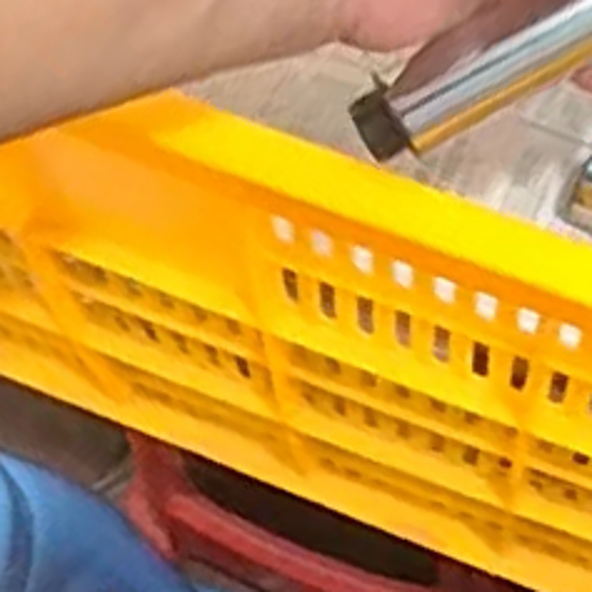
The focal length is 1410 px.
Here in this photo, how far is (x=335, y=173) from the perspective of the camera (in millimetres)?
397

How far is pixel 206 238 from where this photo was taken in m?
0.493

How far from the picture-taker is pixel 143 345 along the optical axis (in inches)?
23.34

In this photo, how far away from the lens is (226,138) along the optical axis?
398 mm

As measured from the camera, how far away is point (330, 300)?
477 millimetres

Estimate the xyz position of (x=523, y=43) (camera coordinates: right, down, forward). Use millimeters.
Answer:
(61, -68, 375)

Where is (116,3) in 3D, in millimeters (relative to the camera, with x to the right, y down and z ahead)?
(-40, -66, 327)

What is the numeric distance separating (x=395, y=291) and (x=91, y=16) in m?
0.160

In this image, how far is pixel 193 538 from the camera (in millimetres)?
1007

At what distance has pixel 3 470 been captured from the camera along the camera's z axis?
688 mm

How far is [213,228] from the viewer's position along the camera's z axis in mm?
485

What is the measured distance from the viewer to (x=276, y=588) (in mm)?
1016

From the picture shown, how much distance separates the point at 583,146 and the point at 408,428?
130mm

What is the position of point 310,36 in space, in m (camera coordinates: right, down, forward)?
(0.004, -0.063, 0.346)
